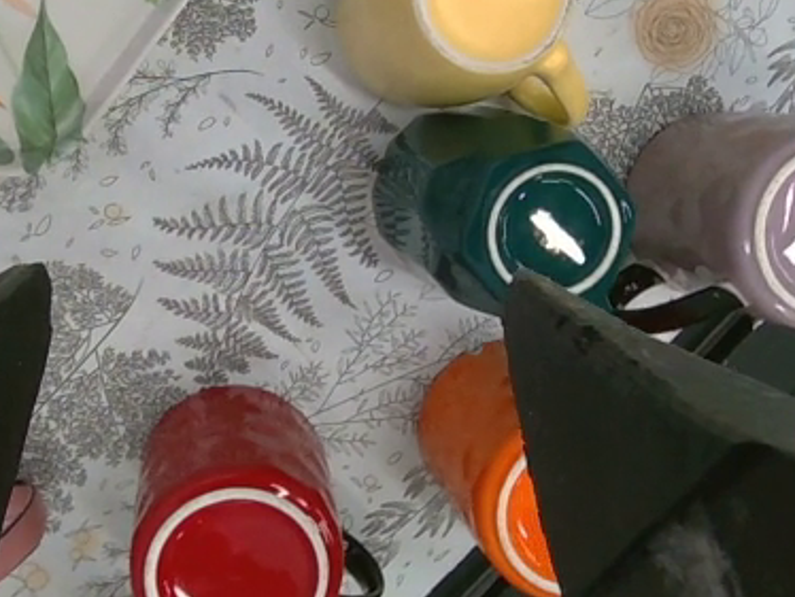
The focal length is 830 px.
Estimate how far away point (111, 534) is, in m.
0.394
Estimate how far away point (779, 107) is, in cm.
39.8
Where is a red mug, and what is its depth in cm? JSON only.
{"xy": [243, 553], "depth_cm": 30.9}
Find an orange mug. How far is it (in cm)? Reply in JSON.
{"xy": [470, 432], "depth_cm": 34.4}
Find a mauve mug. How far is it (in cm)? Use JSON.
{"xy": [791, 213], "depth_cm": 31.3}
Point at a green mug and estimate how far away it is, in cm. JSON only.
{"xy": [483, 194], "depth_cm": 27.9}
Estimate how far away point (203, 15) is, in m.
0.375
